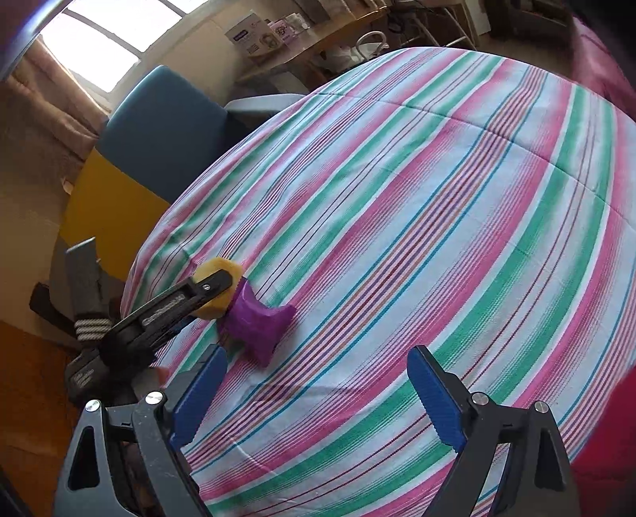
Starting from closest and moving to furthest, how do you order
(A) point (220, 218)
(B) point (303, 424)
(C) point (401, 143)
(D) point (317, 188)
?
(B) point (303, 424), (C) point (401, 143), (D) point (317, 188), (A) point (220, 218)

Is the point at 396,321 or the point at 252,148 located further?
the point at 252,148

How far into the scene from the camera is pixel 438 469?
0.102 m

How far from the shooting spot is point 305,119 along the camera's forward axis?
31.2 cm

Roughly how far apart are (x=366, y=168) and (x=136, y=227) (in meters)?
0.841

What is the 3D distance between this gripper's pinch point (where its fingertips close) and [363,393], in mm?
56

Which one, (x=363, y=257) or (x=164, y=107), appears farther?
(x=164, y=107)

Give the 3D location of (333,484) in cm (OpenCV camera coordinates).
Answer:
(1.3, 15.1, 13.1)

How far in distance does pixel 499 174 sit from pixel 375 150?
0.412 feet

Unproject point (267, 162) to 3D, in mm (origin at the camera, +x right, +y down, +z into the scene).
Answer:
(-70, -164, 316)

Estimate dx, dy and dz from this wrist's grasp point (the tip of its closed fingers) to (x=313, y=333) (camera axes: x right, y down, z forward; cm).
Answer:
(-0.3, 0.7, 6.1)

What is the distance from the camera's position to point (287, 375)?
188mm

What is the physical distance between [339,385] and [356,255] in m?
0.100

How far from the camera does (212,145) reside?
0.683 meters

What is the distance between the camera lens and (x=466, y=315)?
13.2 centimetres

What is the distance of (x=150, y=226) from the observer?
0.717m

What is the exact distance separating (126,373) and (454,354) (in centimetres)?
21.3

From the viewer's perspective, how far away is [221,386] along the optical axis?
226mm

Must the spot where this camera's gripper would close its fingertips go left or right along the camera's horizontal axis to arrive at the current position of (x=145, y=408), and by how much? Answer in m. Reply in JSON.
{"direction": "left", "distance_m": 0.058}

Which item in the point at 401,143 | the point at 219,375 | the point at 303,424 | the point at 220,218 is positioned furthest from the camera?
the point at 220,218

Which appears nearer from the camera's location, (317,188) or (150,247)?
(317,188)

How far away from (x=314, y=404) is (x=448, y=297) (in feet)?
0.401

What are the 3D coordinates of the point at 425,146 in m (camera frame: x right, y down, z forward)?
(0.103, -0.124, 0.190)

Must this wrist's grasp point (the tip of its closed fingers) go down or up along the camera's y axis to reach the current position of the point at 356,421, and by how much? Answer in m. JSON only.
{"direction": "down", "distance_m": 0.062}

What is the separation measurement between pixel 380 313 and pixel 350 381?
52 mm

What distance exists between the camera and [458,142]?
6.77 inches

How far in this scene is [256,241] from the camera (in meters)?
0.264
